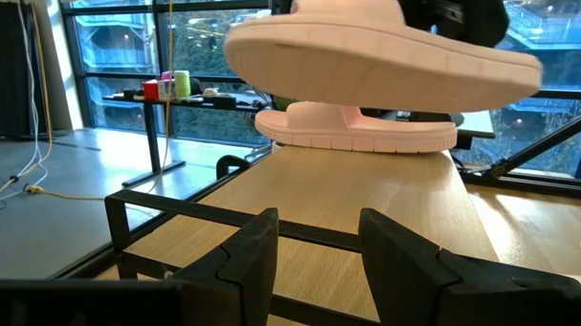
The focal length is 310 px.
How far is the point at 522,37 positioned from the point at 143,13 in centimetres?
379.5

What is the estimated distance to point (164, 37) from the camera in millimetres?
3520

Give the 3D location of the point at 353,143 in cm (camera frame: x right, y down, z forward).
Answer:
(7.6, -2.3, 37.3)

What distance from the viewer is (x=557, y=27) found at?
2.488 metres

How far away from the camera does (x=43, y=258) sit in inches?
67.55

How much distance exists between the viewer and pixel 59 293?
34mm

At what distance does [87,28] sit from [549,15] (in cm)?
480.6

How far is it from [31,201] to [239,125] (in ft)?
6.204

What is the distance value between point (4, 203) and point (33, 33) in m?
2.315

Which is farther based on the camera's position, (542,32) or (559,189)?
(542,32)

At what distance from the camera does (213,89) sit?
8.186 feet

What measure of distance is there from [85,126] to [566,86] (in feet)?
17.609

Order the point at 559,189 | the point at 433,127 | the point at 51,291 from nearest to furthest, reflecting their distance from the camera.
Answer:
the point at 51,291
the point at 433,127
the point at 559,189

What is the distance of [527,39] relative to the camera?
8.449 feet

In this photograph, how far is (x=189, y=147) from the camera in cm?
348.6

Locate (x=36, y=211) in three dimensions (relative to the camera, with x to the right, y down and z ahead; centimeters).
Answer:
(-181.4, 34.9, 220.1)

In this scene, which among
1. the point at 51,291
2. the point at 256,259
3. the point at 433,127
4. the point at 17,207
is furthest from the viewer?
the point at 17,207

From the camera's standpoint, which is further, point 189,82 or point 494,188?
point 189,82

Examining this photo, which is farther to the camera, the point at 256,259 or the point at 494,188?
the point at 494,188

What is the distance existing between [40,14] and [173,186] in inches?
112.57

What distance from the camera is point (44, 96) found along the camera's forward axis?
3.650 metres

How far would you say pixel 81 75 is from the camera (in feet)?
13.034

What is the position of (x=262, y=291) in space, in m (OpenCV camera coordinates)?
(-0.007, 0.032, 0.077)
